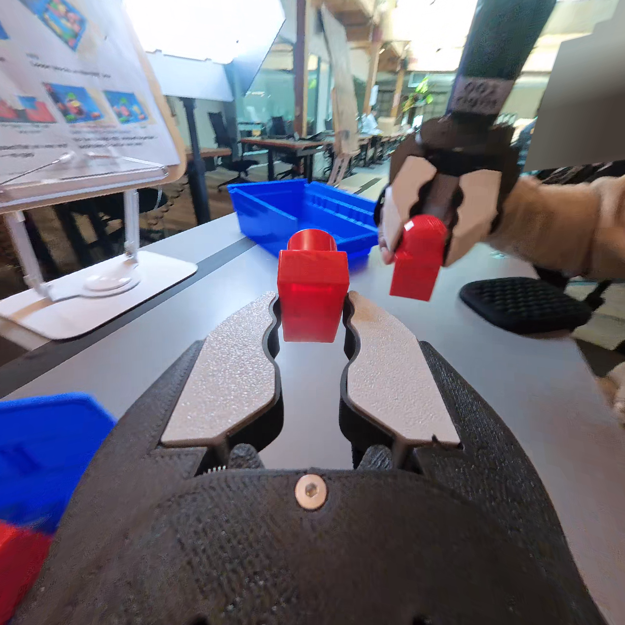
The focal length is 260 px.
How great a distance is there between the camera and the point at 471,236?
183 mm

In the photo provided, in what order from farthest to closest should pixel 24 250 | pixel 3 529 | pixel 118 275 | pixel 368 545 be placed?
pixel 118 275 → pixel 24 250 → pixel 3 529 → pixel 368 545

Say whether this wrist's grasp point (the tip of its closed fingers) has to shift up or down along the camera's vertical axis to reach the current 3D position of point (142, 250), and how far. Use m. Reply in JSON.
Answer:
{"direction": "up", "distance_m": 0.116}

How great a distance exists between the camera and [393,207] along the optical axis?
19.8 cm

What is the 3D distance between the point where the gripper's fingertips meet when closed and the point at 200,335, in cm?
24.2

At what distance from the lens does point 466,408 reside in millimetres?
70

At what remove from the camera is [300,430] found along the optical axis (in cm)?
24.0

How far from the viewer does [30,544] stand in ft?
0.424

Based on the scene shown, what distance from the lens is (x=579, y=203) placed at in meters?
0.293

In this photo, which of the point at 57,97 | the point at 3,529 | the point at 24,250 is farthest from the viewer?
the point at 24,250

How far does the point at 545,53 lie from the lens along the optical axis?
4428 millimetres

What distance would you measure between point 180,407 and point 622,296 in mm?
3034

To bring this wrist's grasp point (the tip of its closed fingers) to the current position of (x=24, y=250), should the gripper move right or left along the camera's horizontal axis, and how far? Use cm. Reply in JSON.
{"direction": "left", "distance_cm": 34.3}

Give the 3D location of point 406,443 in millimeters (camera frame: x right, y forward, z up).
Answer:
(22, 62, -31)

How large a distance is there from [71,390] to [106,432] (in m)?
0.158

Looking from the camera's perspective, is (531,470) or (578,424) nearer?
(531,470)

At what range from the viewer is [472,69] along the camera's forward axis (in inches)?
7.61

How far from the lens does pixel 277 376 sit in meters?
0.082

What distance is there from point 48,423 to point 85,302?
301mm

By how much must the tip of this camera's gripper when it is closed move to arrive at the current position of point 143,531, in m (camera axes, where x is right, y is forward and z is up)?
(-0.028, -0.100, -0.046)

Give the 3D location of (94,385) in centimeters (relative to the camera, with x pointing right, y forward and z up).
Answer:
(-22.1, 26.6, -7.4)

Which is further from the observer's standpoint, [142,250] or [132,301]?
[142,250]

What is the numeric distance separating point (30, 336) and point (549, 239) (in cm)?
62.3

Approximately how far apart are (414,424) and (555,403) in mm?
321

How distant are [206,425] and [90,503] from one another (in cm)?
2.4

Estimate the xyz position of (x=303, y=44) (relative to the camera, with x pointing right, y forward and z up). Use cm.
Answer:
(-15.8, 446.3, 455.7)

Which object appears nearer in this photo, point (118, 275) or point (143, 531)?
point (143, 531)
